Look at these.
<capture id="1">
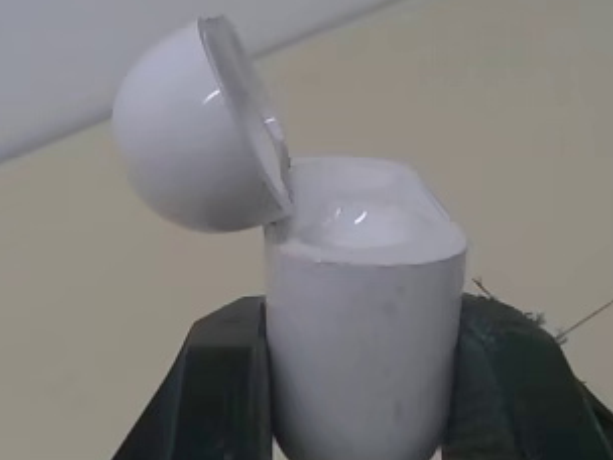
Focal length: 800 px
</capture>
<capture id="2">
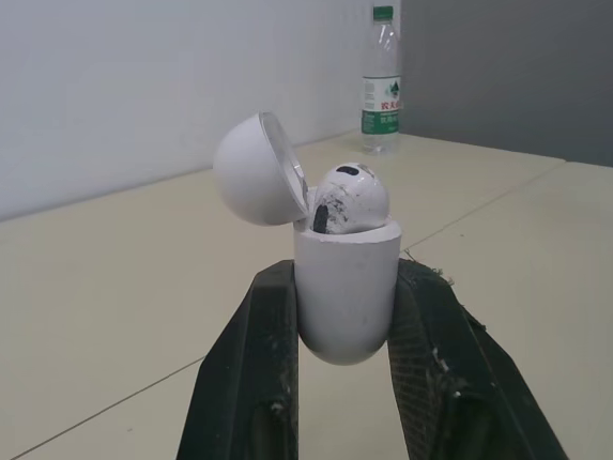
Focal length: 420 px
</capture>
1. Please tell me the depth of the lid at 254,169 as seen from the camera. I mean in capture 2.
7.2 cm.
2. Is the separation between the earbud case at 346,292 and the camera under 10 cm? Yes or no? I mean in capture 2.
Yes.
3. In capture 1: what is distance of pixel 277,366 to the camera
8.2 cm.
